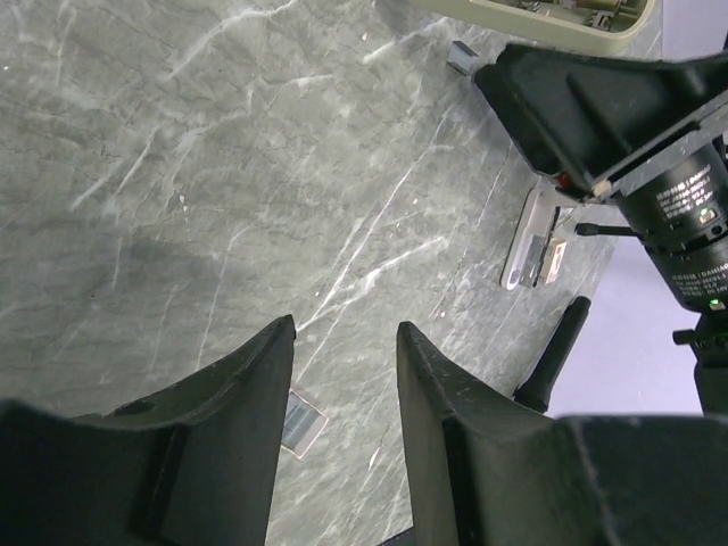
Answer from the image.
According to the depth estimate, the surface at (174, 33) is 155 mm from the camera.
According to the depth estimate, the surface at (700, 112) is 206 mm from the camera.
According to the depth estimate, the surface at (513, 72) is 219 mm from the camera.
